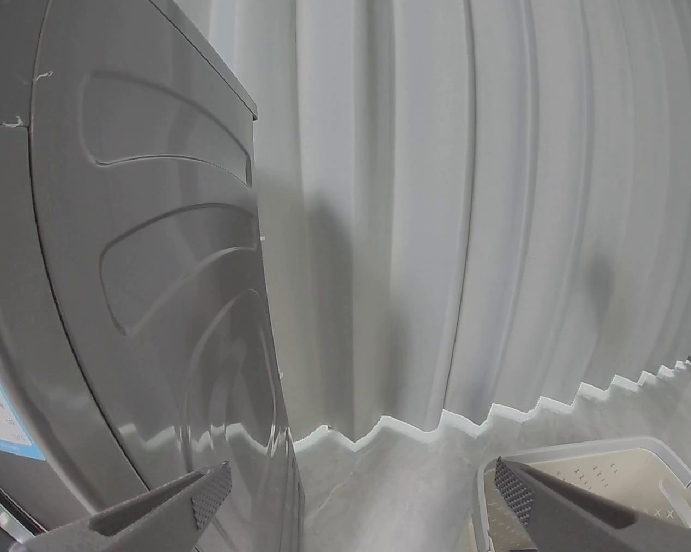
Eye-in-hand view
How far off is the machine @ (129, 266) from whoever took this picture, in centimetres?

12.3 centimetres

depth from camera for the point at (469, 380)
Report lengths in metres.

0.759 metres

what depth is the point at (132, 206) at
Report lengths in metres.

0.127 metres

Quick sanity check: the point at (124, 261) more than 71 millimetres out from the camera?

yes

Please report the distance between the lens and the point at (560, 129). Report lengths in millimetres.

600 millimetres

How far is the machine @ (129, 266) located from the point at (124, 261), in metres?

0.005 metres

